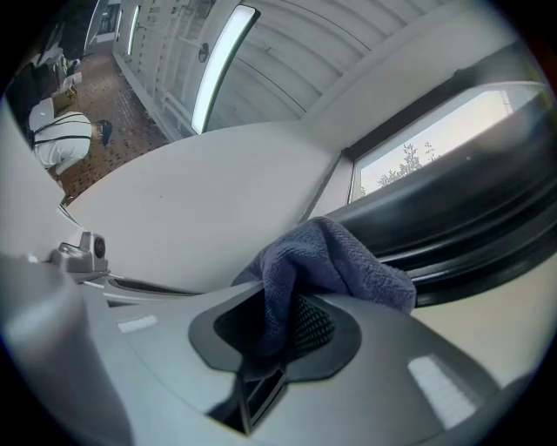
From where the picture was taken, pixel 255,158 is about 0.28 m away.
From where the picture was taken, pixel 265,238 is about 0.22 m away.
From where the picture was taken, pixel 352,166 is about 0.61 m away.
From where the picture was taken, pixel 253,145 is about 0.29 m away.
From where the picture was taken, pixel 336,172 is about 0.43 m away.
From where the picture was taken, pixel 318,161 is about 0.47 m away.
